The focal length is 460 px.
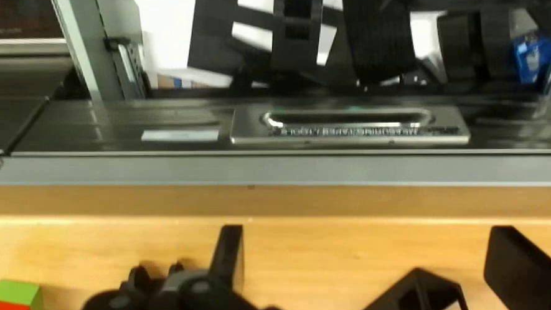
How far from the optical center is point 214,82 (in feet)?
1.70

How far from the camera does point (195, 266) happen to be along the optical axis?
1.160 feet

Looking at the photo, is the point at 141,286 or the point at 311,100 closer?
the point at 141,286

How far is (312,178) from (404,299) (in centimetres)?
11.3

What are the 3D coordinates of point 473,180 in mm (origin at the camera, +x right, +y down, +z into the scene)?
(149, 19, 343)

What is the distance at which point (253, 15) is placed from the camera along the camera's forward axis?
0.47m

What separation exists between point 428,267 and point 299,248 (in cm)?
10.1

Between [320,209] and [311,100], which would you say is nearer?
[320,209]

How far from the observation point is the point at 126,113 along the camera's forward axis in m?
0.44

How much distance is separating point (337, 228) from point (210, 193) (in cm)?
9.8

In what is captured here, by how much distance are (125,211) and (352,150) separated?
184 mm

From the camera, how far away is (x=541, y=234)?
1.037ft

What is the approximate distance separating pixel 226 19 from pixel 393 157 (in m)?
0.23

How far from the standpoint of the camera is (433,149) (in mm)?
375

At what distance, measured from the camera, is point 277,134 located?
0.39 meters

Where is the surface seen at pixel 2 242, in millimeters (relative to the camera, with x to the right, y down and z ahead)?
(-205, 66, 344)

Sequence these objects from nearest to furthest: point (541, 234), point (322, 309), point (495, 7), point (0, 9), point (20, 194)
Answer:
point (541, 234) → point (20, 194) → point (322, 309) → point (495, 7) → point (0, 9)

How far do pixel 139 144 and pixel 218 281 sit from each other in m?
0.30

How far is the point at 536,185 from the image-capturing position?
1.100ft

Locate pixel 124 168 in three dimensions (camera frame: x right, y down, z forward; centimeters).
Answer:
(-12.1, 1.1, 36.9)

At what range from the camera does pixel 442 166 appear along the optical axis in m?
0.36

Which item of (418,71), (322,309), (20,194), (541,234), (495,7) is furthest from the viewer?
(418,71)

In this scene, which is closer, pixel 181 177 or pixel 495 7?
pixel 181 177
